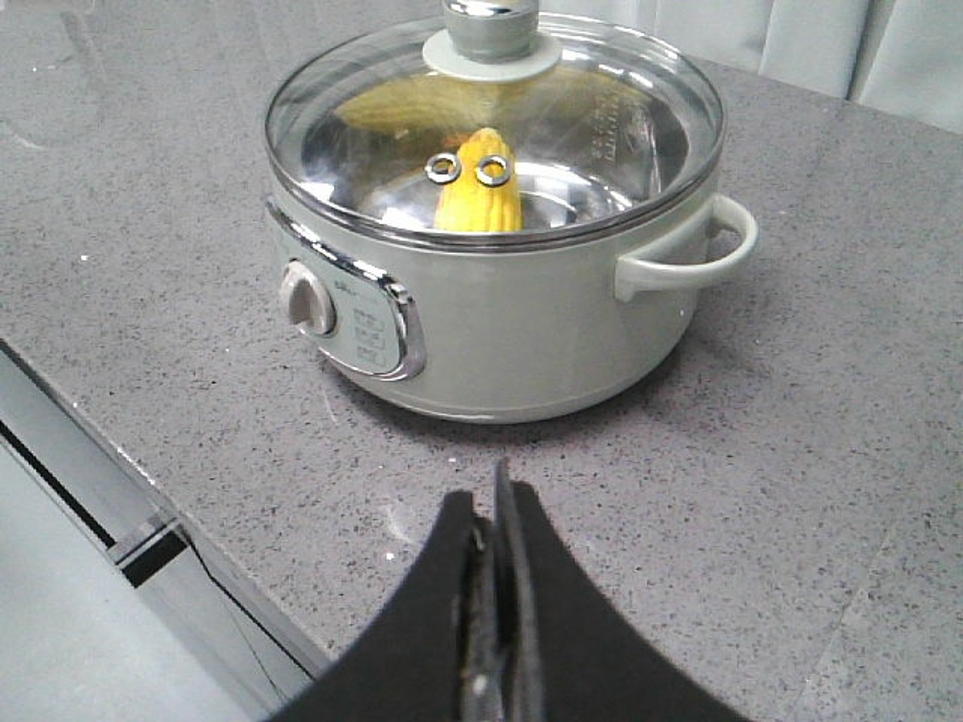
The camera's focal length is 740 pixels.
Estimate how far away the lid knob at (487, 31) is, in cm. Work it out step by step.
Real size ≈ 4.2 cm
Opposite edges: (449, 31), (536, 31)
Size in the image = 536 - 449 = 87 px
Distance = focal length · real size / size in the image = 740 · 4.2 / 87 = 35.7 cm
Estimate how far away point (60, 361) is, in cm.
46.4
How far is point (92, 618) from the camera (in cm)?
98.8
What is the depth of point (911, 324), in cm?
46.7
